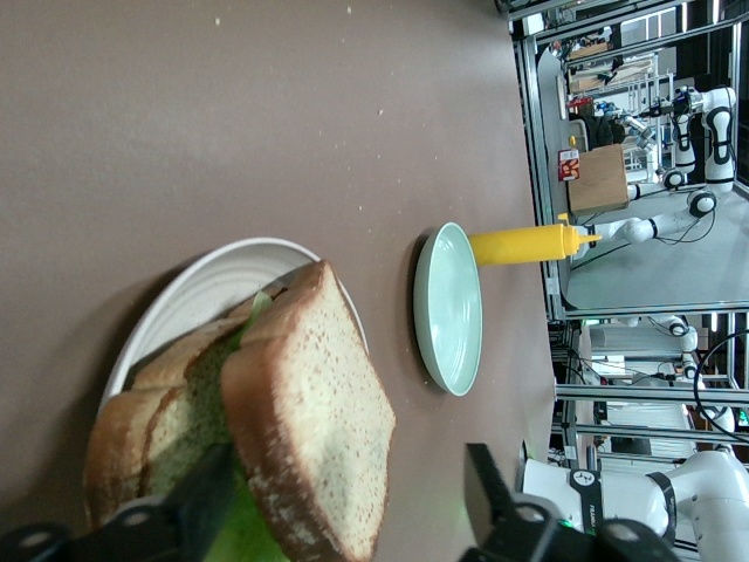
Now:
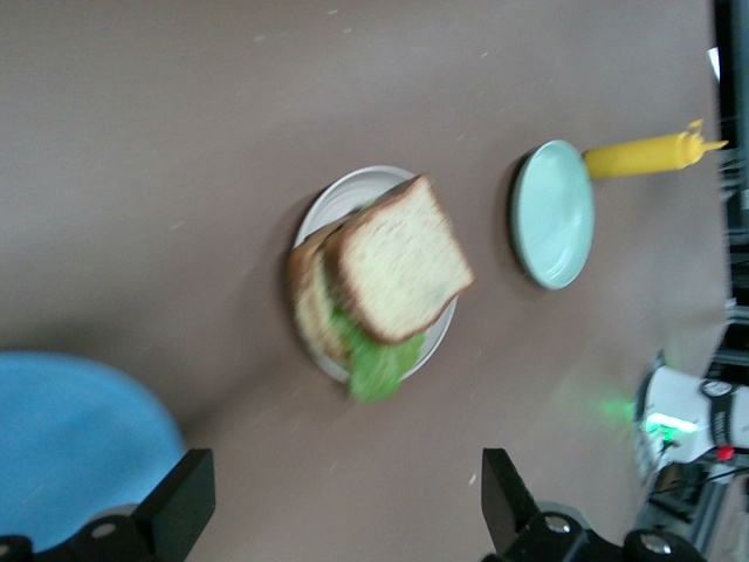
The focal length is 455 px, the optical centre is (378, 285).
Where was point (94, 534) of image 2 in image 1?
on the gripper
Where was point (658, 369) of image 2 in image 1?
[526, 463]
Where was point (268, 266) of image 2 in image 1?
[34, 438]
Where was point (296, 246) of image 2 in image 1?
[111, 392]
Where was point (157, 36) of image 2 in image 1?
out of view
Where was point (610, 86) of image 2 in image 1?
[476, 174]
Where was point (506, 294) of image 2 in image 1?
[411, 410]
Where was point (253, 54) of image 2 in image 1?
out of view
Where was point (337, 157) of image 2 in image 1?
[197, 216]
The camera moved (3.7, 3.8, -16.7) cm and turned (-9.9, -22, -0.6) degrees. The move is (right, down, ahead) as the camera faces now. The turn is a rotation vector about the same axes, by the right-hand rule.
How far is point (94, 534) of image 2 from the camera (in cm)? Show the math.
Same point in image 1: it moves with the camera, so can't triangulate
Depth by eye ≈ 10.1 cm
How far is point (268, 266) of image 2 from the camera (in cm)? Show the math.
Same point in image 1: (34, 438)
Lens distortion: small
With the camera's turn undone = (34, 438) rotated by (9.9, 22, 0.6) degrees = (262, 333)
Disparity in y = 333 - 266 = 67 px
Pixels from centre = 333 - 285 = 48 px
Depth = (focal length * move down - pixels from centre * move ahead) / disparity = (455 * 3.8 - 48 * (-16.7)) / 67 = (1729 - (-801.6)) / 67 = 2530.6 / 67 = 37.8 cm
